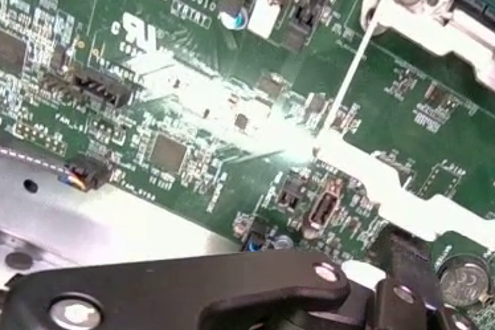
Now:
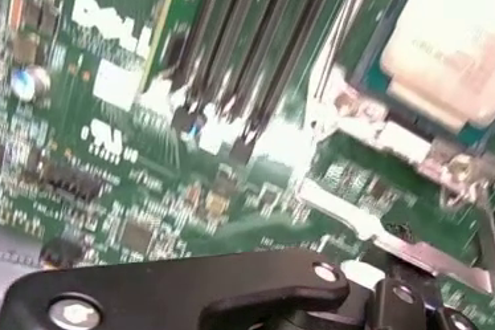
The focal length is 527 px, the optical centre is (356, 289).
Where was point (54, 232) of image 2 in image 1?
[78, 149]
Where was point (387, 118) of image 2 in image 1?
[452, 7]
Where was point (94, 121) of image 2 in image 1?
[126, 14]
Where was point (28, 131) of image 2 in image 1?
[52, 27]
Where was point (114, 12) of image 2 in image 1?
out of view
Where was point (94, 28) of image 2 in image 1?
out of view
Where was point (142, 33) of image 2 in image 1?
out of view
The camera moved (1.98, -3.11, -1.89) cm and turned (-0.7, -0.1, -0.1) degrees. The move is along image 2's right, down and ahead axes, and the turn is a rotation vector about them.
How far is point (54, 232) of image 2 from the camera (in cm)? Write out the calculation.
Match in image 1: (78, 149)
Lens distortion: small
Corrected for the turn = (78, 149) rotated by (0.7, 0.1, 0.1) degrees = (79, 142)
Parallax in y = 142 - 232 = -90 px
Pixels from centre = 142 - 289 = -147 px
Depth = (focal length × move down - pixels from centre × move ahead) / parallax = (527 × (-3.11) - (-147) × (-1.89)) / (-90) = (-1638.97 - 277.83) / (-90) = -1916.8 / (-90) = 21.3 cm
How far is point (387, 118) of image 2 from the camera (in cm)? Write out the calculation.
Match in image 1: (452, 7)
Lens distortion: small
Corrected for the turn = (452, 7) rotated by (0.7, 0.1, 0.1) degrees = (454, -1)
Parallax in y = -1 - 118 = -119 px
Pixels from centre = -1 - 289 = -290 px
Depth = (focal length × move down - pixels from centre × move ahead) / parallax = (527 × (-3.11) - (-290) × (-1.89)) / (-119) = (-1638.97 - 548.1) / (-119) = -2187.07 / (-119) = 18.4 cm
